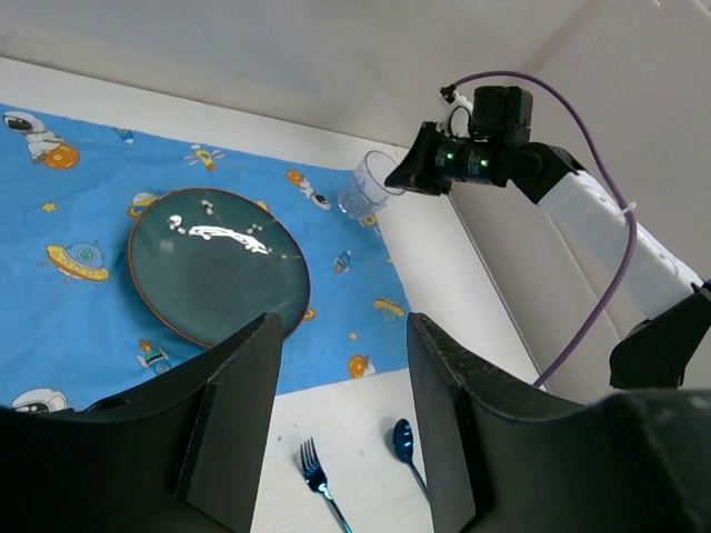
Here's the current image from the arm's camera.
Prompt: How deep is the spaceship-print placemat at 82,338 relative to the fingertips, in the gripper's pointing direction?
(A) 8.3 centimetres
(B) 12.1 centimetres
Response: (B)

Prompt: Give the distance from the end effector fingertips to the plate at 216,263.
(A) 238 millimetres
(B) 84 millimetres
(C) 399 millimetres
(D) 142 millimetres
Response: (C)

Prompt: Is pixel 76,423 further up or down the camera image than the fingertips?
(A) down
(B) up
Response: (A)

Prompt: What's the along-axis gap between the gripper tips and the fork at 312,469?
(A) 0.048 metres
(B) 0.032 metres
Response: (A)

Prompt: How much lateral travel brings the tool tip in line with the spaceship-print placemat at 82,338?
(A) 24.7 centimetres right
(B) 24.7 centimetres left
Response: (B)

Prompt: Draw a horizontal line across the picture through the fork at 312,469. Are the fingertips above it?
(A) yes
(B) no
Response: (A)

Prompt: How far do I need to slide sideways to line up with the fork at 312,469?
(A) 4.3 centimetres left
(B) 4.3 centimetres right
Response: (A)

